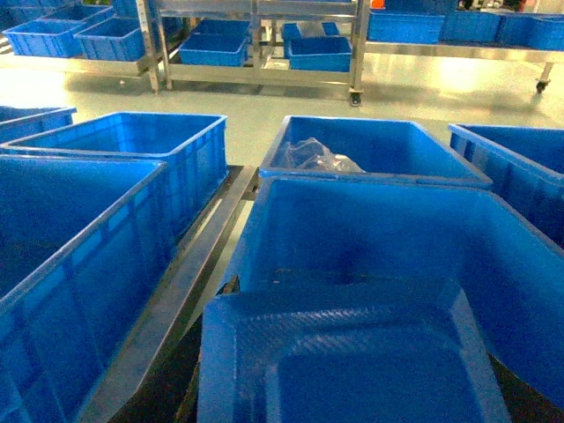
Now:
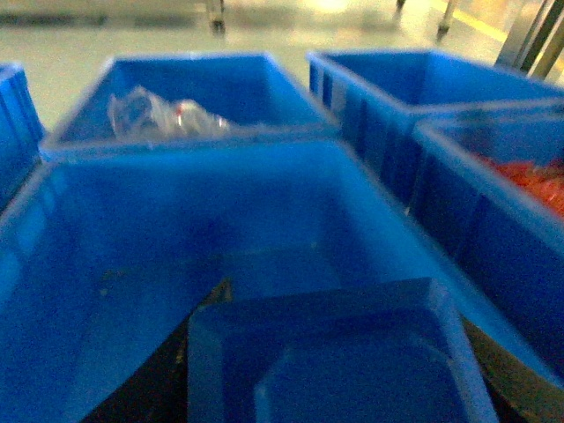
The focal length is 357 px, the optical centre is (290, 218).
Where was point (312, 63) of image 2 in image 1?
[455, 132]
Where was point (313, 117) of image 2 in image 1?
[462, 173]
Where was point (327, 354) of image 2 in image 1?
on the gripper
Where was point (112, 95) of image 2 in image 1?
[288, 142]
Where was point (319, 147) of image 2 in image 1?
[471, 195]
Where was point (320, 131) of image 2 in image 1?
[472, 183]
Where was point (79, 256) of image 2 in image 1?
[270, 247]
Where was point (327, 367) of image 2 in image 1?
on the gripper
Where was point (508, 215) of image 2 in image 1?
out of view
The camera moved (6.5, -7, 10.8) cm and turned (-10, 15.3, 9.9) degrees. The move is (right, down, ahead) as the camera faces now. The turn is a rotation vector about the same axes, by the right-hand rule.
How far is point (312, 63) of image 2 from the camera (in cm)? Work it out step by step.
In image 1: (455, 132)
Lens distortion: small
Without the rotation = (455, 132) rotated by (10, -15.3, -9.9) degrees = (335, 53)
Shift in x = 335 − 312 = 23 px
Pixels from centre = 335 − 290 = 45 px
Depth = (focal length × move right − pixels from centre × move ahead) / shift = (357 × 6.5 − 45 × 10.8) / 23 = (2320.5 − 486) / 23 = 1834.5 / 23 = 79.8 cm
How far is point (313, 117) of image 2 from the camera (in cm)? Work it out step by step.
In image 1: (462, 173)
Lens distortion: small
Without the rotation = (462, 173) rotated by (10, -15.3, -9.9) degrees = (346, 94)
Shift in x = 346 − 313 = 33 px
Pixels from centre = 346 − 290 = 56 px
Depth = (focal length × move right − pixels from centre × move ahead) / shift = (357 × 6.5 − 56 × 10.8) / 33 = (2320.5 − 604.8) / 33 = 1715.7 / 33 = 52.0 cm
